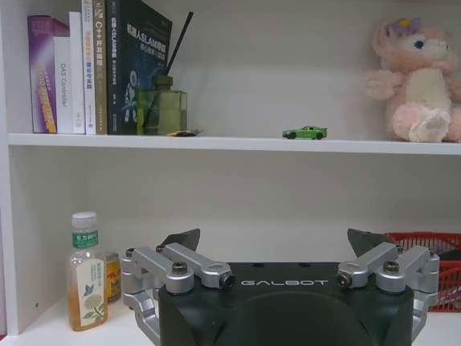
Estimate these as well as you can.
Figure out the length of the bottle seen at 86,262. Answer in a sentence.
The longest visible dimension of the bottle seen at 86,262 is 20.6 cm.
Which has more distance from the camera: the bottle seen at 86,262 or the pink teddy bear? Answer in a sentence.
Looking at the pink teddy bear and the bottle seen at 86,262, the one further back is the pink teddy bear.
